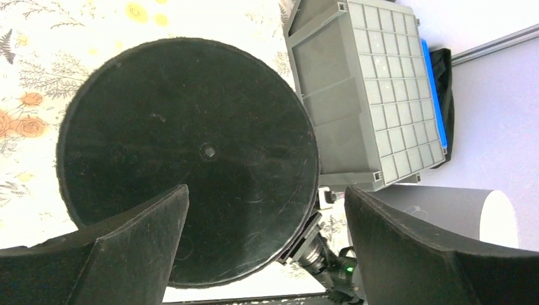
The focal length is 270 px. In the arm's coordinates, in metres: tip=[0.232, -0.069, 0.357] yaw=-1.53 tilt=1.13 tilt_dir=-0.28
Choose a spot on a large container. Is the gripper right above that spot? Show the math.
Large container: at (363, 91)
Going straight down, the gripper lands at: (149, 196)
Gap right in the picture ~ 0.328 m
Gap up in the picture ~ 0.193 m
Picture right, in the arm's axes = (cos(yaw), sin(yaw)) = (cos(-1.53), sin(-1.53)) = (0.041, -0.999)
Picture up, in the arm's axes = (-sin(yaw), cos(yaw)) = (0.999, 0.041)
Move = gap right * picture right + gap up * picture up = 0.328 * (0.041, -0.999) + 0.193 * (0.999, 0.041) = (0.206, -0.320) m
Target = tip + move = (0.232, -0.069) + (0.206, -0.320) = (0.438, -0.389) m
Length of the move = sqrt(0.206**2 + (-0.320)**2) = 0.381 m
Lined up (within 0.02 m)? 0.381 >= 0.02, so no
